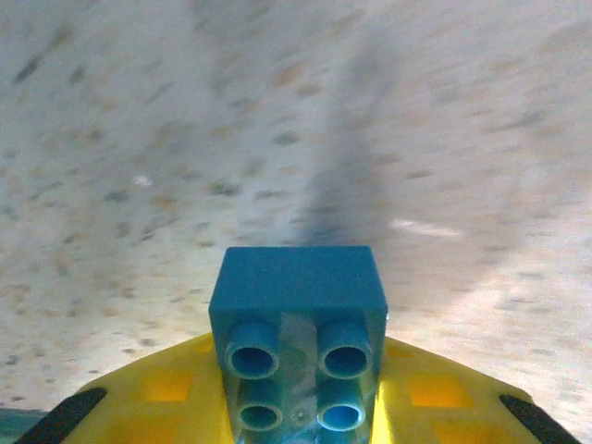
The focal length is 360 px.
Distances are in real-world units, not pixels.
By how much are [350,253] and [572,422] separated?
0.421ft

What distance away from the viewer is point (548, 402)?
0.419 ft

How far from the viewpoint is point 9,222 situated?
0.267 feet

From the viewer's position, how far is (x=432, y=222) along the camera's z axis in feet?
0.290

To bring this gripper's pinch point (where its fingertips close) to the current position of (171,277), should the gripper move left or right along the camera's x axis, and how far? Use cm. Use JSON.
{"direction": "left", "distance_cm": 3.3}

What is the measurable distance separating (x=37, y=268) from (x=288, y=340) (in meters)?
0.066

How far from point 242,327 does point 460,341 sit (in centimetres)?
7.7

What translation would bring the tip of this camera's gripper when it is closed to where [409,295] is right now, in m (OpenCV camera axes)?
(0.030, -0.014, 0.006)

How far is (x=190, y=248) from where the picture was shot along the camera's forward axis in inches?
3.45

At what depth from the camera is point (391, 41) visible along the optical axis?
0.068 metres

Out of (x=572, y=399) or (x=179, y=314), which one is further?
(x=572, y=399)

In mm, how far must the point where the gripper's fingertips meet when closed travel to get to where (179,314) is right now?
34

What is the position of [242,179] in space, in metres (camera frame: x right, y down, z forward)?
(-0.012, -0.009, 0.080)

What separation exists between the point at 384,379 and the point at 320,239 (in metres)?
0.035

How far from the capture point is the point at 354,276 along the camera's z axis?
0.235 ft

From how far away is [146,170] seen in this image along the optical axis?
0.078 m

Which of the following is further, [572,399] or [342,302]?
[572,399]

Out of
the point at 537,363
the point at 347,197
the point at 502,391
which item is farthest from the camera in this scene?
the point at 537,363

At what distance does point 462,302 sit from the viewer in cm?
10.2

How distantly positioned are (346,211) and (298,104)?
27 mm

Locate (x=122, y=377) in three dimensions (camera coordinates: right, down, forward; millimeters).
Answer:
(-32, 29, 67)

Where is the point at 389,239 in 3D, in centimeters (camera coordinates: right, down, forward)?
(2.3, 0.4, 9.0)

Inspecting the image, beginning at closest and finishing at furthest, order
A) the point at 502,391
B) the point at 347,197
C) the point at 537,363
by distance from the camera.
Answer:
the point at 502,391 → the point at 347,197 → the point at 537,363

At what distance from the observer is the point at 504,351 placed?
0.113 metres

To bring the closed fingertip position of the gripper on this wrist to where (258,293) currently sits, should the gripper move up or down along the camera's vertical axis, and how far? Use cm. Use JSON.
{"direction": "up", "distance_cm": 2.1}

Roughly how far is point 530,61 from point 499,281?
0.057 meters
